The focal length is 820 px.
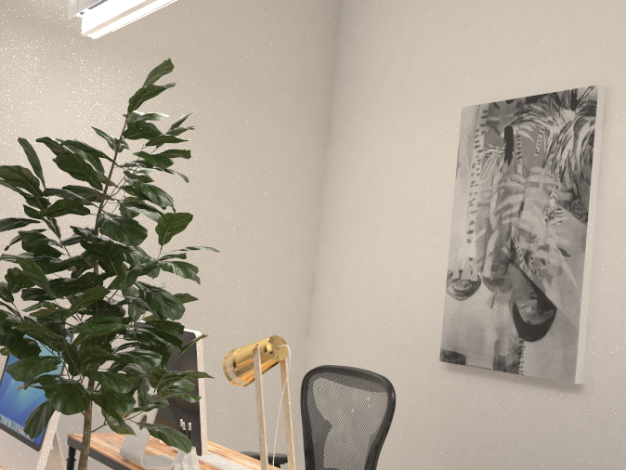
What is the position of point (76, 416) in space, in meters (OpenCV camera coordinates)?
(-1.10, 0.85, 3.85)

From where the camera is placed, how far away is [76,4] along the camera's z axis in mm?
3425

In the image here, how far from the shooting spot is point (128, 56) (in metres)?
4.01

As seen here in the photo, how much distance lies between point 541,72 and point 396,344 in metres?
1.46

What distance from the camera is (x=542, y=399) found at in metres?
3.33

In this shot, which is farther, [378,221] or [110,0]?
[378,221]

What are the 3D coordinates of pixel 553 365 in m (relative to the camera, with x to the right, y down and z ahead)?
(0.96, 0.52, 3.26)

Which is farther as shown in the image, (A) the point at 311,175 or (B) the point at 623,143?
(A) the point at 311,175

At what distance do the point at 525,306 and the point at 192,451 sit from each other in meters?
1.56

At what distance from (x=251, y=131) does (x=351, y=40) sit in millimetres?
809

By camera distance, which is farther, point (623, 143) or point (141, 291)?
point (623, 143)

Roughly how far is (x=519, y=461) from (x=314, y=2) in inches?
108

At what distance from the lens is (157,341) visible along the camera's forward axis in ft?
5.40

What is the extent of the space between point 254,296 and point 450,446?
53.0 inches

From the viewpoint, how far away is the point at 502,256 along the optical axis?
3536 millimetres

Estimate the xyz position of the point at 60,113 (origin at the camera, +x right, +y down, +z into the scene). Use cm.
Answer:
(-116, -56, 381)

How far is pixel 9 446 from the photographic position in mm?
2331

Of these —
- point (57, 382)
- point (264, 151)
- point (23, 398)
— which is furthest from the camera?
point (264, 151)

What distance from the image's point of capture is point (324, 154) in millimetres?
4723

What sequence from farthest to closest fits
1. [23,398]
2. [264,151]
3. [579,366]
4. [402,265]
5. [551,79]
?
[264,151] → [402,265] → [551,79] → [579,366] → [23,398]

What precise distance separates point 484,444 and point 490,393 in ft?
0.73

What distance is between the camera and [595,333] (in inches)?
125

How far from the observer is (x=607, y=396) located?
3.10 m
